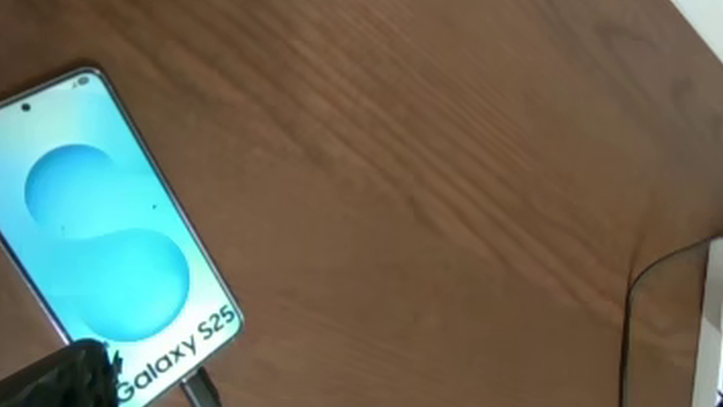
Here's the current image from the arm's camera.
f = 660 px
1. For alignment with the phone at (x=49, y=157), is a rightward move of the end effector required?
no
2. How far ahead, along the approach direction, is the phone at (x=49, y=157) from the gripper fingers?
6.9 inches from the fingertips.
